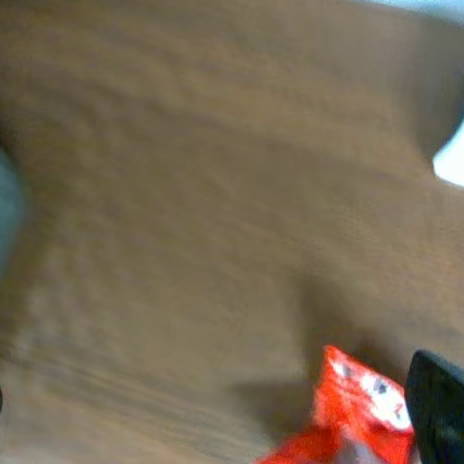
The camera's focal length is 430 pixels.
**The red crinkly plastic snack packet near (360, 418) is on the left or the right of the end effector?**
Right

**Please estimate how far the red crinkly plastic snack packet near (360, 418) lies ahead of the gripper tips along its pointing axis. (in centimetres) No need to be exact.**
Around 15 cm

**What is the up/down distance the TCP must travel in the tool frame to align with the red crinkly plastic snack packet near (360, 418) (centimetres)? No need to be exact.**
Down 20 cm

